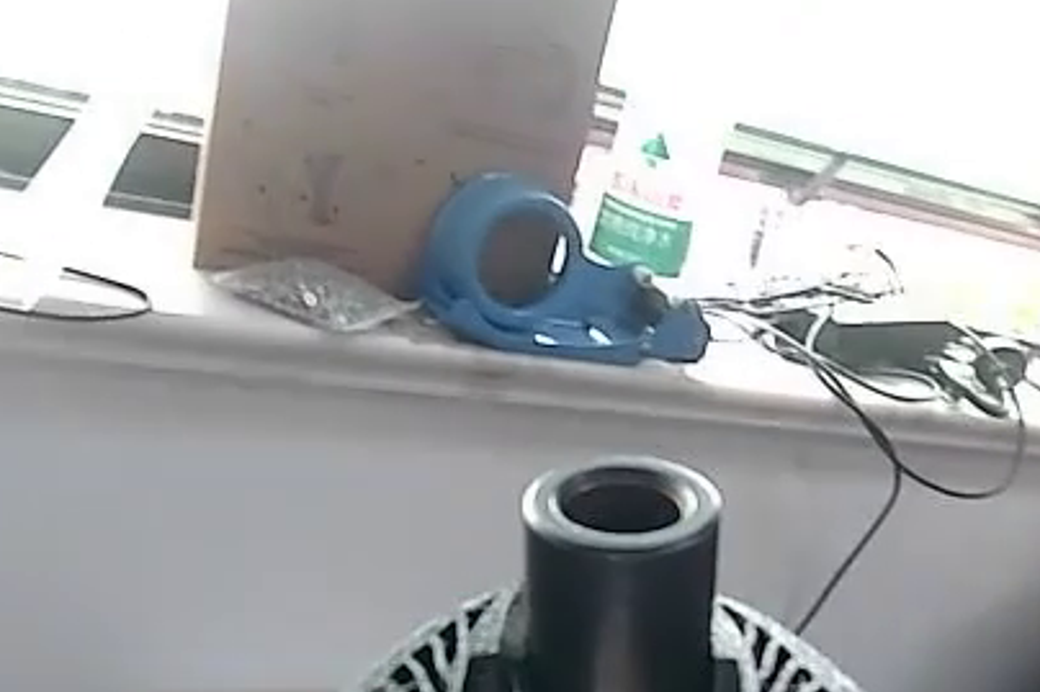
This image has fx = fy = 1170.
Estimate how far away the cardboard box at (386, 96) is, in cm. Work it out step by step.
Real size: about 19.4 cm
Edges: (223, 66), (588, 133)
Size in the image = sqrt((588 - 223)^2 + (133 - 66)^2) = 371 px
Distance from the camera = focal length * real size / size in the image = 1170 * 19.4 / 371 = 61.2 cm
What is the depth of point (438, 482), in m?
0.649
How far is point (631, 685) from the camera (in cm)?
12.5
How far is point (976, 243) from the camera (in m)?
1.084
